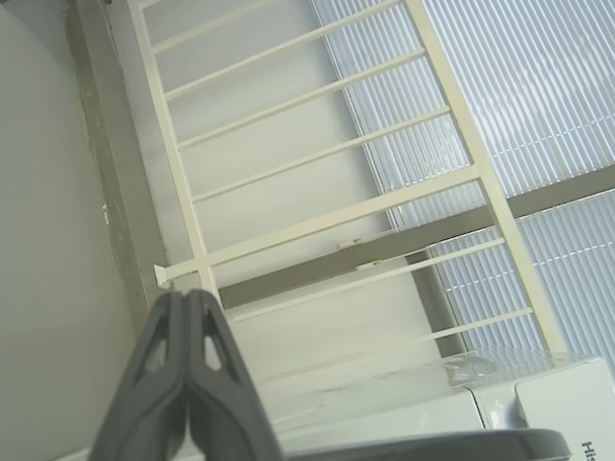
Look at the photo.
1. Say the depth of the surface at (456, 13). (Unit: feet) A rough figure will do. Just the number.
5
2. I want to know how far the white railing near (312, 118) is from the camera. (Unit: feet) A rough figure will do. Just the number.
4
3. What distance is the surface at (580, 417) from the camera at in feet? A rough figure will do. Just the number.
2
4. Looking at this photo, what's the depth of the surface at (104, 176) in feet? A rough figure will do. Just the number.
4
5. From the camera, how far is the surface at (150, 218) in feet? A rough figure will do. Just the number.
4
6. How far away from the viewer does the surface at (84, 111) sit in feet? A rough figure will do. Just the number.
4
